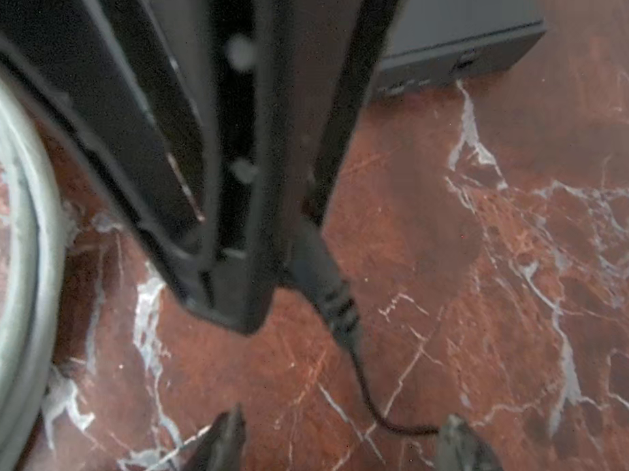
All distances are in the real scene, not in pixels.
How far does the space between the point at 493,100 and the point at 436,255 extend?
0.064 meters

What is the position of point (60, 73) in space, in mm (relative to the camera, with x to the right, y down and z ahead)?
(-31, -19, 56)

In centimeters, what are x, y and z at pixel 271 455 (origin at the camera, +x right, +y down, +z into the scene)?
(-1.2, 6.0, 14.8)

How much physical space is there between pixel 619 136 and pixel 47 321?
210 mm

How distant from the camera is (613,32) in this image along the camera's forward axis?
0.186m

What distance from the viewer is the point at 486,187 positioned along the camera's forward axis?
0.552 ft

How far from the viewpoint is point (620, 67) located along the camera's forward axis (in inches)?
7.20

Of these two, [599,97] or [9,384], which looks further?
[599,97]

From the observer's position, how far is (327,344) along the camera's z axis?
154 mm

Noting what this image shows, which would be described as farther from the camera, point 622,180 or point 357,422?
point 622,180

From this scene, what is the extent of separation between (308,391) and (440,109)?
10.6 cm

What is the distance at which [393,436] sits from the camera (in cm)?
15.2

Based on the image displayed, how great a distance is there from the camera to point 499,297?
6.39 inches

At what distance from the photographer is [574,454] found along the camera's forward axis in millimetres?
157

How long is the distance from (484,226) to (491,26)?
0.218 ft

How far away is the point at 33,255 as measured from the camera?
0.132m

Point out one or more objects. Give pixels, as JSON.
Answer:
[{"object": "plug", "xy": [326, 282]}]
